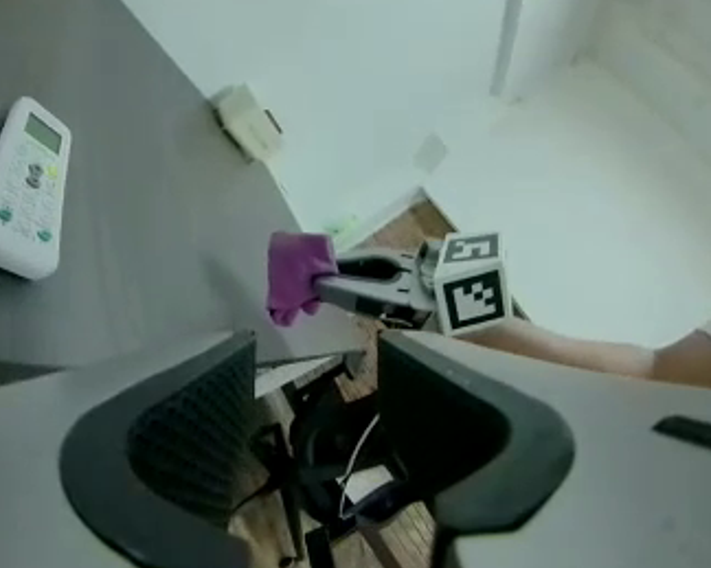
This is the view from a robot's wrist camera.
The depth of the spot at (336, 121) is 1.21 metres.
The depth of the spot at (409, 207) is 2.09 metres.
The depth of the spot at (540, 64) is 1.66 metres.
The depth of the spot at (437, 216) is 2.06 metres.
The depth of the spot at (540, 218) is 1.84 metres.
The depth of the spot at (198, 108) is 0.66 metres.
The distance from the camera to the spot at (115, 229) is 0.22 metres.
